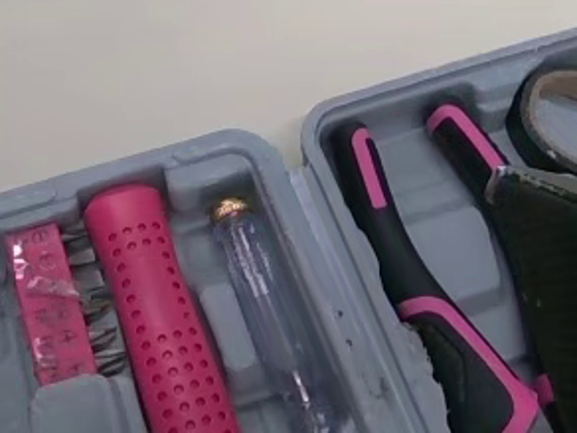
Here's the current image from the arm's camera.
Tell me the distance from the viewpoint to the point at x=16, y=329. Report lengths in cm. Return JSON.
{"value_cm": 22.3}
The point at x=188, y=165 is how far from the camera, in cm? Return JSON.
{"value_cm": 23.2}
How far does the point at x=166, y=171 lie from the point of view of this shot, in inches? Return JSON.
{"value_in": 9.1}
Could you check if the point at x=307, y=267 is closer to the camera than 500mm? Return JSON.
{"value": true}
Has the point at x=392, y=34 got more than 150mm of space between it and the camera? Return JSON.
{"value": true}
